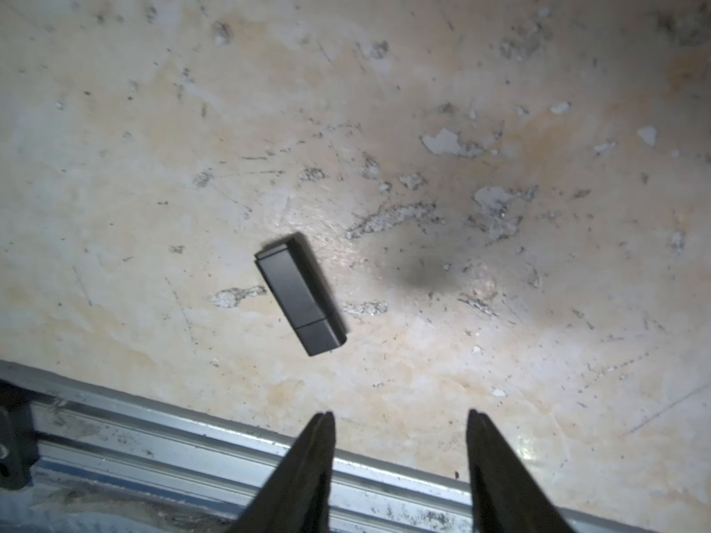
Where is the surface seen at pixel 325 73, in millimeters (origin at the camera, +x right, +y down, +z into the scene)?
(-10, -65, 109)

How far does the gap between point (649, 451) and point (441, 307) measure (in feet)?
0.47

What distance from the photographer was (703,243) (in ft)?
0.35

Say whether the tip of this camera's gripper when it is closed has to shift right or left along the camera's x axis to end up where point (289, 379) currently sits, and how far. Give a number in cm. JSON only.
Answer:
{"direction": "left", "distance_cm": 4.5}

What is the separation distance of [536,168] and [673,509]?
21.2 cm

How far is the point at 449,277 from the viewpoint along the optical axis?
0.13 m

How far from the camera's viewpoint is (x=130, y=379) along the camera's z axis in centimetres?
17.9

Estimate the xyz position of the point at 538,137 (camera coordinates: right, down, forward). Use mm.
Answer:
(69, -45, 104)

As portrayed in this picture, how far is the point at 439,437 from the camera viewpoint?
16.3 centimetres

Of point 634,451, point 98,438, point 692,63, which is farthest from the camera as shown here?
point 98,438

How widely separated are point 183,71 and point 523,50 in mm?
122

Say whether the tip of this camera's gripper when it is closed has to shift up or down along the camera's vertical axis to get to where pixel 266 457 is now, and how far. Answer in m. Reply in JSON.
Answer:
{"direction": "down", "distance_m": 0.056}

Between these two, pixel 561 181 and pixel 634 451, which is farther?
pixel 634 451

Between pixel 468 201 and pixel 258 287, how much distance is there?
0.330 ft

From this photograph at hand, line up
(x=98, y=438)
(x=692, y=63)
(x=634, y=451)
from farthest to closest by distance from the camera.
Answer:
1. (x=98, y=438)
2. (x=634, y=451)
3. (x=692, y=63)

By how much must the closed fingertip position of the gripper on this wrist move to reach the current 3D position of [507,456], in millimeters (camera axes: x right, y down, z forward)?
(27, -6, -25)

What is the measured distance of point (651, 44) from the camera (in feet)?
0.29

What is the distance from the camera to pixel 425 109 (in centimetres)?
10.7

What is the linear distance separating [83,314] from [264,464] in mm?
122

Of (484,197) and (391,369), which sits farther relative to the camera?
(391,369)

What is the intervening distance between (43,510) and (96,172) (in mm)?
225

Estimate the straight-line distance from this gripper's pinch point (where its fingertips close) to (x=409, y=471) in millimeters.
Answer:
105

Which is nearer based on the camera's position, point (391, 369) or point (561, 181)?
point (561, 181)

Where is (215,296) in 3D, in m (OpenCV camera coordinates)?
(-0.066, 0.013, 0.151)

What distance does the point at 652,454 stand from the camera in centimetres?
14.7

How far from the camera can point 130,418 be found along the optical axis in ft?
0.62

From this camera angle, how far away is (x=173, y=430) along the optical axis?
7.51 inches
